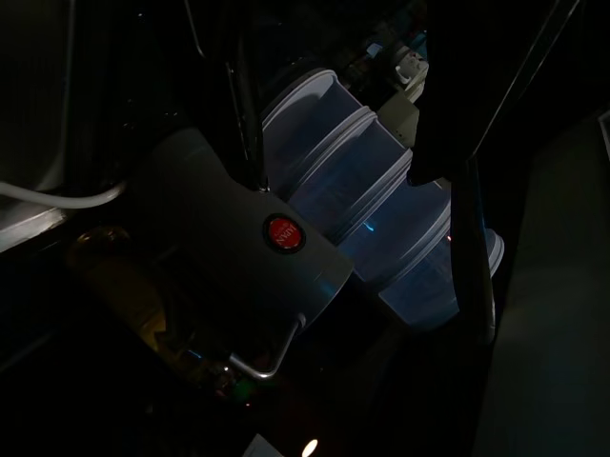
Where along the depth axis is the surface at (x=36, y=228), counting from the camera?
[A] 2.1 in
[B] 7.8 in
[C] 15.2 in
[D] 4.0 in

[C]

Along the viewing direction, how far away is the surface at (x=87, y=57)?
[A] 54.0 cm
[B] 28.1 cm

[B]

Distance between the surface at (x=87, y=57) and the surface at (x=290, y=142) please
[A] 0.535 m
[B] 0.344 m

[B]

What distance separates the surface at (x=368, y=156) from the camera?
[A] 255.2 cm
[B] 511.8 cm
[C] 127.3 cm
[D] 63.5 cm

[D]

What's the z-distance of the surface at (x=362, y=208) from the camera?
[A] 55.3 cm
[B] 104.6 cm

[A]

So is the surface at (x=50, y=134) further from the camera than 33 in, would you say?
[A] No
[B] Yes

[A]

